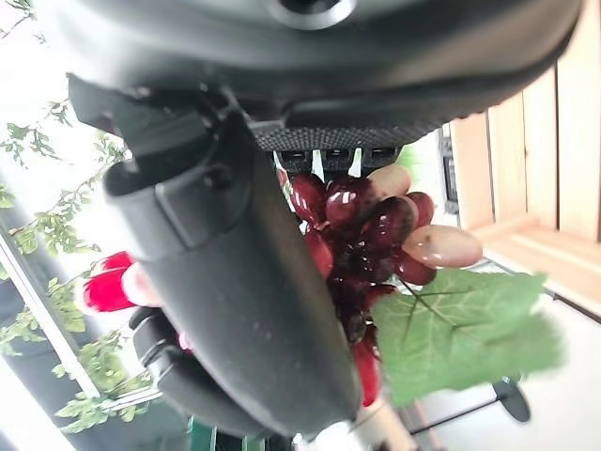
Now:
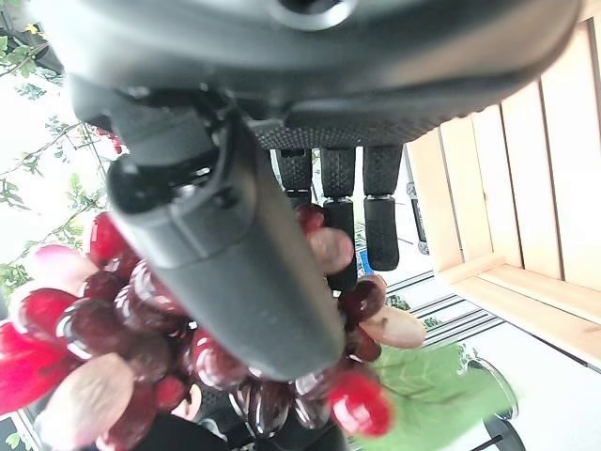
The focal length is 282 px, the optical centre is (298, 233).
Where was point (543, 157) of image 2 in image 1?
[596, 109]
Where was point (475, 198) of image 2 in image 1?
[515, 155]
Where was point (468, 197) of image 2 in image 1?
[507, 154]
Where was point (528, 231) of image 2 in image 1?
[568, 191]
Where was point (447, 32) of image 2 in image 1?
on the gripper
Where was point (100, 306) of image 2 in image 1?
hidden
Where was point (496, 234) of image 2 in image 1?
[532, 194]
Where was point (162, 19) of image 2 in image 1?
on the gripper
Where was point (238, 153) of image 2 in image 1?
on the gripper
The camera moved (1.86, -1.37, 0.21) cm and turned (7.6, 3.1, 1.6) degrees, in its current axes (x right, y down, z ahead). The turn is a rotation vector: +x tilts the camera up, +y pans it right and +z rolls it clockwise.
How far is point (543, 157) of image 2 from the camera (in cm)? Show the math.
Same point in image 1: (596, 109)
Lens distortion: small
Corrected for the turn = (596, 109) rotated by (-7.6, -3.1, -1.6) degrees = (550, 149)
Disparity in y = 149 − 157 = -8 px, too small to triangulate
Estimated depth ≈ 39.5 cm
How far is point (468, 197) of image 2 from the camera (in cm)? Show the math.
Same point in image 1: (507, 154)
Lens distortion: small
Corrected for the turn = (507, 154) rotated by (-7.6, -3.1, -1.6) degrees = (477, 190)
Disparity in x = 477 − 468 = 9 px, too small to triangulate
Estimated depth ≈ 50.3 cm
